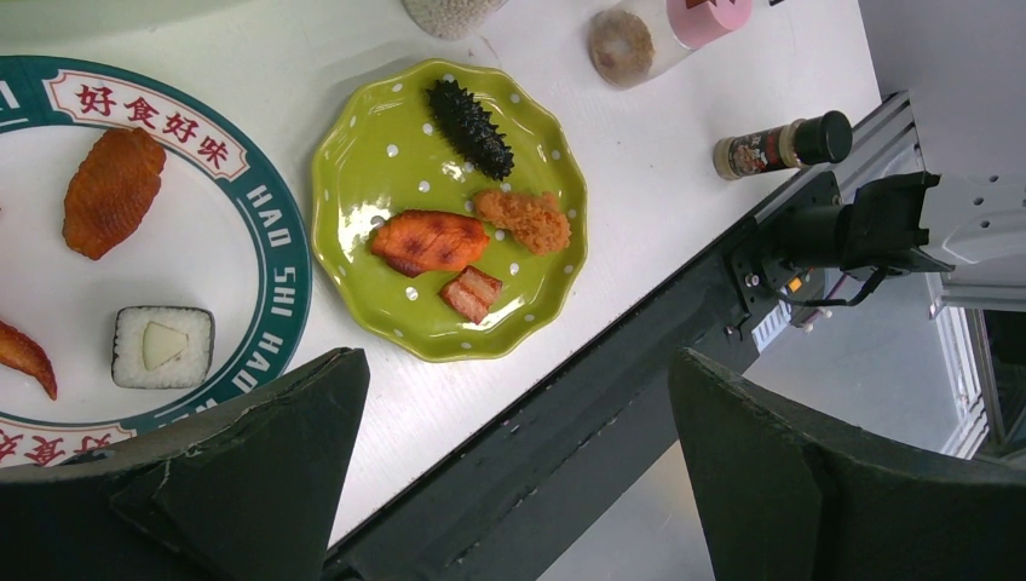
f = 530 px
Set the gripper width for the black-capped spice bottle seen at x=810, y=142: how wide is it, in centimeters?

About 3.4 cm.

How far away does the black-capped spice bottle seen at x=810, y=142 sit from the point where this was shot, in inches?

About 16.3 in.

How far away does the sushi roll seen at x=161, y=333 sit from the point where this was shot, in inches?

About 10.2 in.

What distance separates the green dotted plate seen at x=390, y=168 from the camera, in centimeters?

About 33.2 cm.

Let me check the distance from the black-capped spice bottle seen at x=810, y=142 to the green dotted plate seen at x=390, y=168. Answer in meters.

About 0.326 m.

